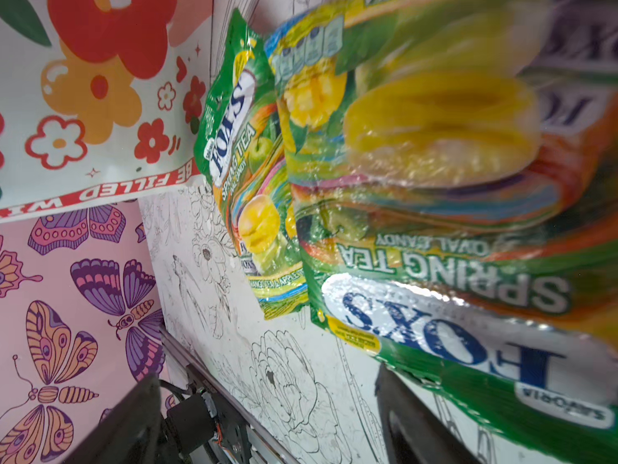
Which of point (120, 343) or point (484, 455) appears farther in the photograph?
point (120, 343)

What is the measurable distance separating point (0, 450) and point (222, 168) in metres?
0.708

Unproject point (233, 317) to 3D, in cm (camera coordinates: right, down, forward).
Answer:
(-8.9, 9.2, 31.7)

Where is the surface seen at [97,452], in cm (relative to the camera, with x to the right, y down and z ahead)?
(-4.8, 4.7, 5.7)

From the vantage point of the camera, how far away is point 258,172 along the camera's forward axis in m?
0.173

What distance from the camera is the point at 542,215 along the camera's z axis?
83mm

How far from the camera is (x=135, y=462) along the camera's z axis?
7.5cm

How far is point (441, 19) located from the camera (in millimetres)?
80

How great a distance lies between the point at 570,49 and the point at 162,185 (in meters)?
0.264

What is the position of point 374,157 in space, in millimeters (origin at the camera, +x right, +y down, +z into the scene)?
(21, -24, 100)

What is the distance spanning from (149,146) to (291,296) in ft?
0.503

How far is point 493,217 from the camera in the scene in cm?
8.9

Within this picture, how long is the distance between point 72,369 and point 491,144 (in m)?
0.767

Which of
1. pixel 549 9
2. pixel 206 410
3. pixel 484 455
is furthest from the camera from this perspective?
pixel 206 410

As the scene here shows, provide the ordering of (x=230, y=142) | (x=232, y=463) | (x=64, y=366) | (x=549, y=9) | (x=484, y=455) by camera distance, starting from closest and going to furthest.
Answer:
1. (x=549, y=9)
2. (x=484, y=455)
3. (x=230, y=142)
4. (x=232, y=463)
5. (x=64, y=366)

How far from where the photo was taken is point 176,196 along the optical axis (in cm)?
37.9

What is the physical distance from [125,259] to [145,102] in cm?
54.3

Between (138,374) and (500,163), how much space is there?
782 mm

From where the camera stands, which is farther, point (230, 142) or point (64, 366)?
point (64, 366)

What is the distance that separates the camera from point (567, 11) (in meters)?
0.069

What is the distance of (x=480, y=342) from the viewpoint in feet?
0.353

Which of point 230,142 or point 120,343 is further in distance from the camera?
point 120,343

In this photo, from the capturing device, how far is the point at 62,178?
15.9 centimetres
